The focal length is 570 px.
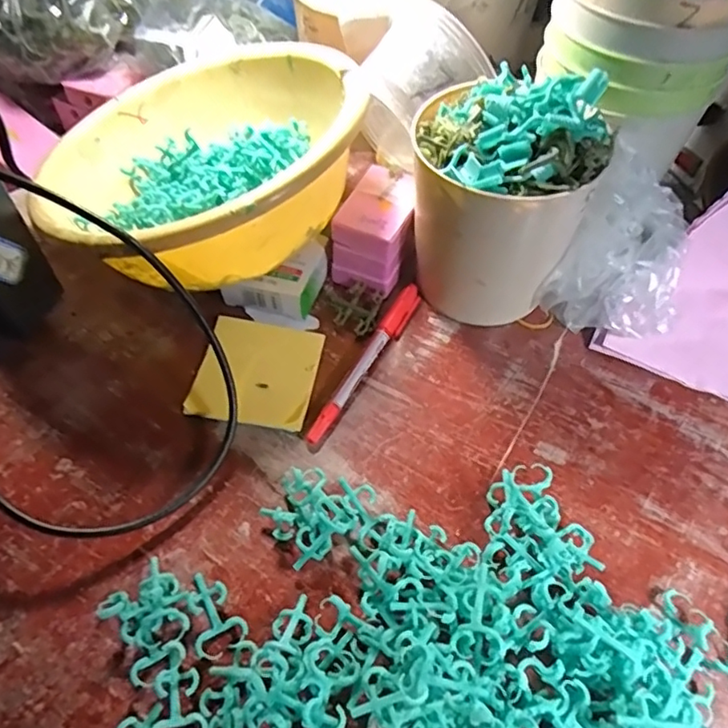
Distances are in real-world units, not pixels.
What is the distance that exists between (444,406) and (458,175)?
5.54 inches

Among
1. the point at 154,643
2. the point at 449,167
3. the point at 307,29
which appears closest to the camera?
the point at 154,643

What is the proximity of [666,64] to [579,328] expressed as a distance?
16.4cm

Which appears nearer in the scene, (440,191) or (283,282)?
(440,191)

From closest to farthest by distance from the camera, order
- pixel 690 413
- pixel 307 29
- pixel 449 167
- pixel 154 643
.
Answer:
pixel 154 643
pixel 449 167
pixel 690 413
pixel 307 29

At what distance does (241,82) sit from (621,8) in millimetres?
273

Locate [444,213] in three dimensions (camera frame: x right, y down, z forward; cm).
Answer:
(4.7, -8.8, 33.5)

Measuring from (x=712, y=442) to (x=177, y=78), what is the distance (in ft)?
1.515

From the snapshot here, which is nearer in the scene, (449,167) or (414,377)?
(449,167)

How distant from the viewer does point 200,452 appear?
1.119 ft

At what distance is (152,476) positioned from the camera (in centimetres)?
33.3

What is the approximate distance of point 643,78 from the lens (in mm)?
328

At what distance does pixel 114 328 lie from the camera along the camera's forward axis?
0.393 m

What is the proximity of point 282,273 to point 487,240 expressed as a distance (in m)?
0.141

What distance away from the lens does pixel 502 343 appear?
0.395 meters

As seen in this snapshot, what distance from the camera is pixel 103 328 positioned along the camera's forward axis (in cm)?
39.3

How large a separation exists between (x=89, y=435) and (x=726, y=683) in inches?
14.45

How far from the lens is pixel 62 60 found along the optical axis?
472 mm

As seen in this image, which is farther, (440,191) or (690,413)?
(690,413)

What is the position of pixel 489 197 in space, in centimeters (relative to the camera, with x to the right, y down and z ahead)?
(6.8, -9.0, 30.7)

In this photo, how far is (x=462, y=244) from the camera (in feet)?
1.126

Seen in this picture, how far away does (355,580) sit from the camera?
11.75 inches

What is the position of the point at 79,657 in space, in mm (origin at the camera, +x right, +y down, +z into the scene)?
(-138, 142, 277)
